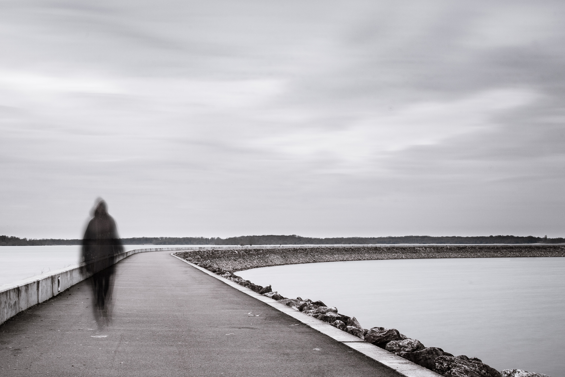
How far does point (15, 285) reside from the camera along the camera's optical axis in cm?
1126

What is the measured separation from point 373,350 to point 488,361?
10877mm

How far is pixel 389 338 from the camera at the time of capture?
945cm

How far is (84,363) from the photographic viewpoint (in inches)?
271

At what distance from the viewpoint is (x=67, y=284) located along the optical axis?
55.6ft

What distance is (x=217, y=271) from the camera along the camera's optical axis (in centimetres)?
3311

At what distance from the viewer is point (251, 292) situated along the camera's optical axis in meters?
17.7

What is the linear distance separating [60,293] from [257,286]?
8077 mm

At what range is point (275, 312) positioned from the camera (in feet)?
41.7

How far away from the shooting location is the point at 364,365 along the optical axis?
7.12 metres

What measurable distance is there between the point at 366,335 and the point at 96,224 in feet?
18.3

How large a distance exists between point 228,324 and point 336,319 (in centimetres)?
319

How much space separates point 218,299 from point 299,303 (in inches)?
94.7

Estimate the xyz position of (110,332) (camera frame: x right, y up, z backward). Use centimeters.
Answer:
(-280, -235, -931)

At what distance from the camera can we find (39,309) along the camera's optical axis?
39.2ft

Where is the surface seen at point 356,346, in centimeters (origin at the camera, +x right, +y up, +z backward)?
(106, -228, -837)

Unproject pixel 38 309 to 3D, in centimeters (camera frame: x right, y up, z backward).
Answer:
(-514, -255, -1201)
